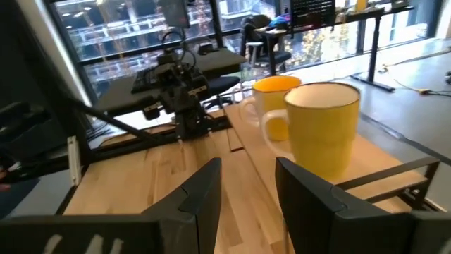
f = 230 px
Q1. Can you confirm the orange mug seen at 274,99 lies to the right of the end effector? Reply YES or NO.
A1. YES

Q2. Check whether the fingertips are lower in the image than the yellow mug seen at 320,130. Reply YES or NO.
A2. YES

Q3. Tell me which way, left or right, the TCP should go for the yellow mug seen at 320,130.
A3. right

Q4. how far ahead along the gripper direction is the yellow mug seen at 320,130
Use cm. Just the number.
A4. 16.1

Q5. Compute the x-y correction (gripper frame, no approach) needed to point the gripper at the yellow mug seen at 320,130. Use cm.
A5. right by 10.0; down by 4.5

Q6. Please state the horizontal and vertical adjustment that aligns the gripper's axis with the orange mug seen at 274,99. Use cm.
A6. right by 6.4; down by 3.5

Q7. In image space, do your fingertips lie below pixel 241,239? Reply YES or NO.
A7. NO

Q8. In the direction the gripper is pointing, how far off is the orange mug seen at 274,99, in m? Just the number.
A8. 0.280

